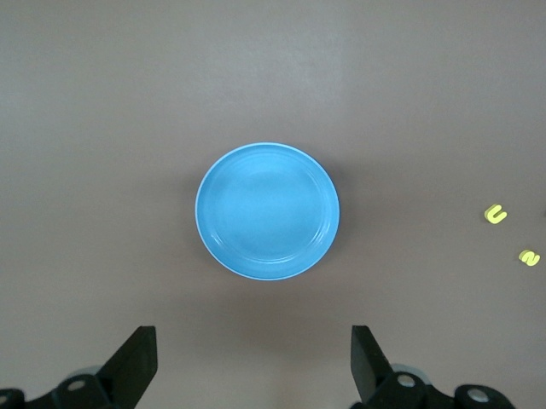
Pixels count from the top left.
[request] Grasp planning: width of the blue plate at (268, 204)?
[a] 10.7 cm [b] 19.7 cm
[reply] b
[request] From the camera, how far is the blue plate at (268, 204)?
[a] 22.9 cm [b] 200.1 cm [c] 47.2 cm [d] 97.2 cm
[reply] c
